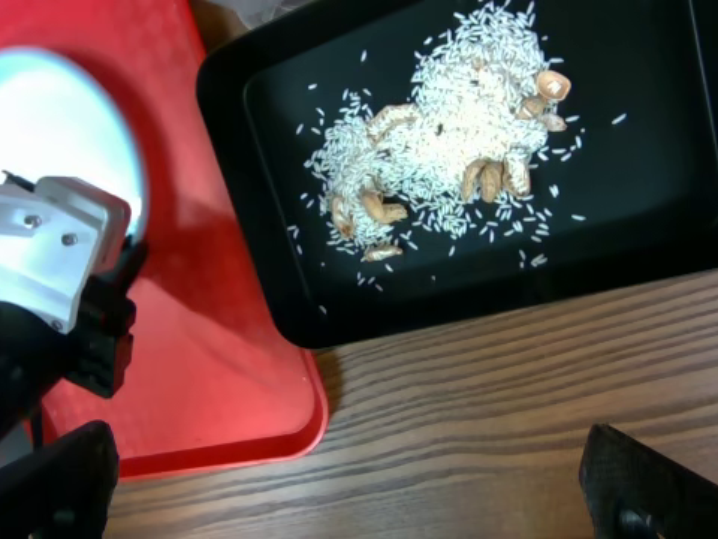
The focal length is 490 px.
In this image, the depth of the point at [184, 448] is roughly 402 mm.
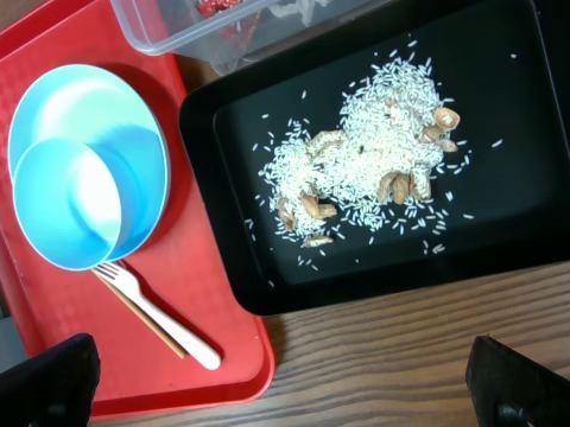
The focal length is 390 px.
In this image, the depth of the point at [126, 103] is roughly 347 mm.
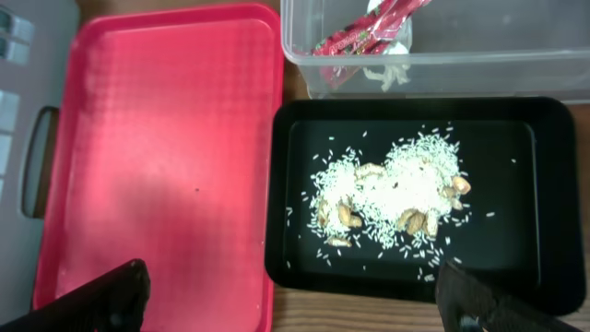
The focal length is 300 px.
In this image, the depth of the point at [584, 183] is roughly 285 mm.
